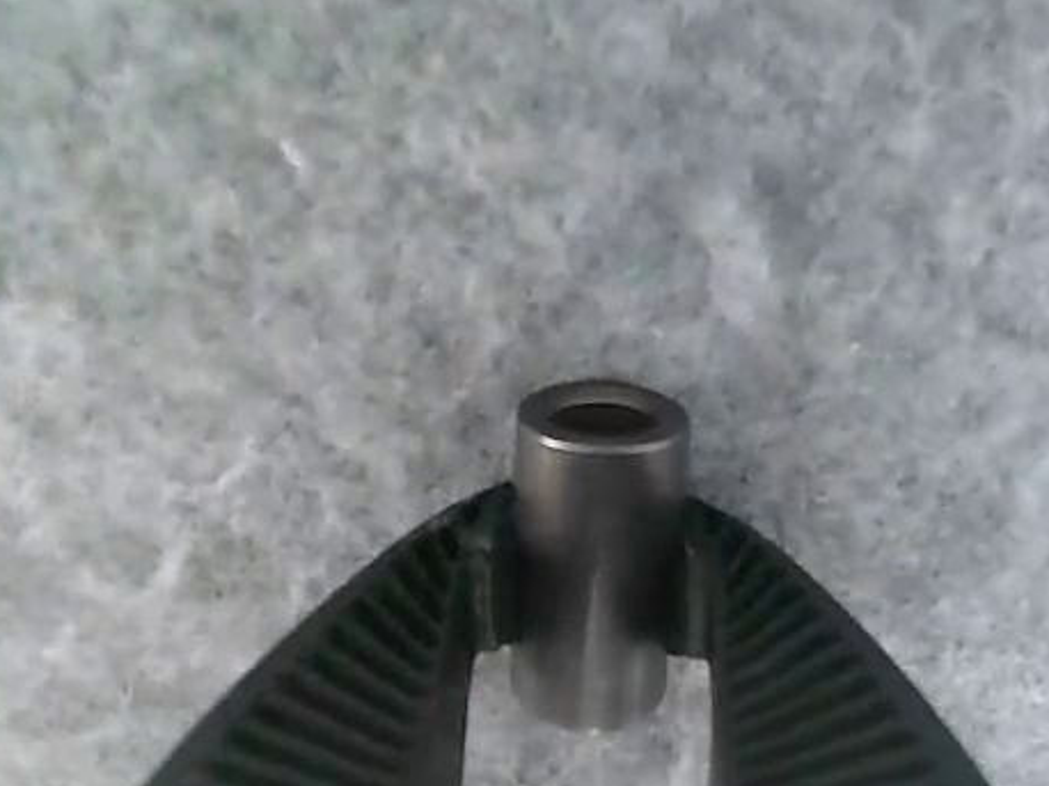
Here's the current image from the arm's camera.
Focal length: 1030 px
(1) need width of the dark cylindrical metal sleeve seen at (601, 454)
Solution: I'd put it at 1.6 centimeters.
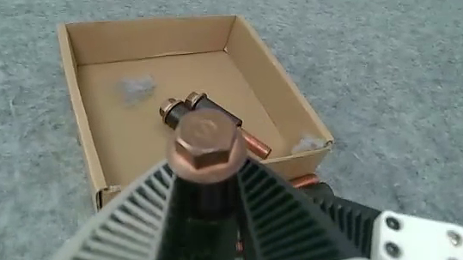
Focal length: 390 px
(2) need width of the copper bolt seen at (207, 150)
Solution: I'd put it at 1.9 centimeters.
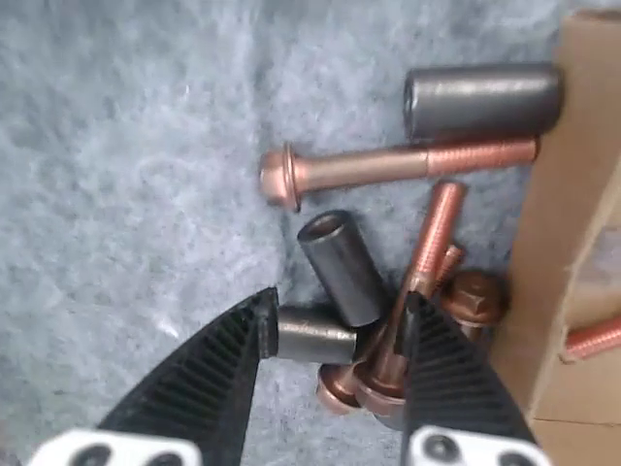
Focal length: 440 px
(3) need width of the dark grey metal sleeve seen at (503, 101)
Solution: I'd put it at 1.9 centimeters.
